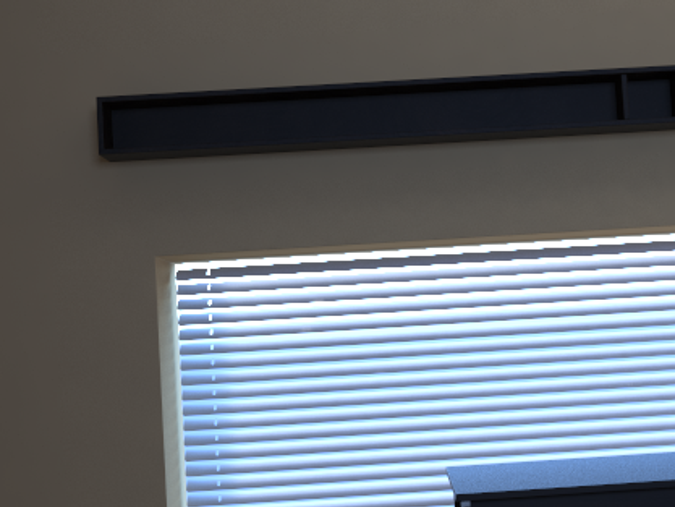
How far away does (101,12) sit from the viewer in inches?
219

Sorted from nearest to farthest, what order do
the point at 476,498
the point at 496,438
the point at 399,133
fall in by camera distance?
the point at 476,498 → the point at 399,133 → the point at 496,438

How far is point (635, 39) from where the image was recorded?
546cm

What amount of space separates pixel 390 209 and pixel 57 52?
140 cm

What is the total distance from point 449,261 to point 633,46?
113 cm

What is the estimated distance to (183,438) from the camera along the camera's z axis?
592 centimetres

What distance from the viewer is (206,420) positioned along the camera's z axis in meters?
5.80

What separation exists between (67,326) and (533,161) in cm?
187

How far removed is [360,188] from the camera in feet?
17.9

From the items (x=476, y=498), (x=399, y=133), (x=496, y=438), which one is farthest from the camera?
(x=496, y=438)

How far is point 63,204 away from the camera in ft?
18.1

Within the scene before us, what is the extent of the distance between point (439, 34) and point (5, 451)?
2.26 meters

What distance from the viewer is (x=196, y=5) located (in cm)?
555

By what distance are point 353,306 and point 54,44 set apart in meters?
1.54

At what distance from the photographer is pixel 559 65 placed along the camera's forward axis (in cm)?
546

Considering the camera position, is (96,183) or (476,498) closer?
(476,498)

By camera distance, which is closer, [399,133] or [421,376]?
[399,133]

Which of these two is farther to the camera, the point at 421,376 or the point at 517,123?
the point at 421,376

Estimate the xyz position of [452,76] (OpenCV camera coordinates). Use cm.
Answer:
(44, -68, 548)

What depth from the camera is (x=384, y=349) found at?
5.79 m

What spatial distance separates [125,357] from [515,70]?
1.83m

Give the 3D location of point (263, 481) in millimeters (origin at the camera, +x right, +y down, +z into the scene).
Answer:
(-293, 908, 5757)

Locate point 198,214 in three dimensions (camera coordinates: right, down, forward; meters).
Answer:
(-0.52, -0.15, 5.49)
